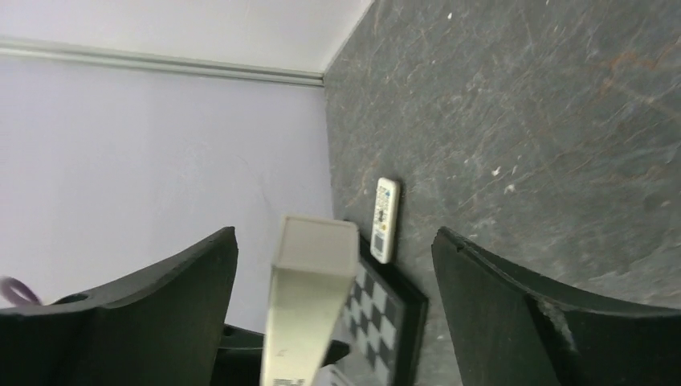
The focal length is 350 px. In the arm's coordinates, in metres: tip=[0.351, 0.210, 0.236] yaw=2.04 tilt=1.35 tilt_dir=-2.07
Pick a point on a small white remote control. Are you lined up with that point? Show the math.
Small white remote control: at (389, 188)
Spot straight below the gripper: (651, 224)
Error right in the image ≈ -0.317 m
Error up in the image ≈ 0.042 m
Image right, in the arm's axes = (cos(yaw), sin(yaw)) = (cos(2.04), sin(2.04)) = (-0.452, 0.892)
Image up, in the arm's axes = (-sin(yaw), cos(yaw)) = (-0.892, -0.452)
Move = error right × image right + error up × image up = -0.317 × (-0.452, 0.892) + 0.042 × (-0.892, -0.452) = (0.106, -0.302) m
Target = tip + move = (0.351, 0.210) + (0.106, -0.302) = (0.457, -0.092) m
Distance to move = √(0.106² + (-0.302)²) = 0.320 m
Lined up (within 0.02 m)? 0.320 ≥ 0.02, so no
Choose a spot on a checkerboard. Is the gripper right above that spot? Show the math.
Checkerboard: at (386, 305)
Spot straight below the gripper: (651, 224)
Error right in the image ≈ -0.309 m
Error up in the image ≈ -0.127 m
Image right, in the arm's axes = (cos(yaw), sin(yaw)) = (cos(2.04), sin(2.04)) = (-0.452, 0.892)
Image up, in the arm's axes = (-sin(yaw), cos(yaw)) = (-0.892, -0.452)
Move = error right × image right + error up × image up = -0.309 × (-0.452, 0.892) + (-0.127) × (-0.892, -0.452) = (0.253, -0.218) m
Target = tip + move = (0.351, 0.210) + (0.253, -0.218) = (0.604, -0.008) m
Distance to move = √(0.253² + (-0.218)²) = 0.334 m
Lined up (within 0.02 m)? 0.334 ≥ 0.02, so no
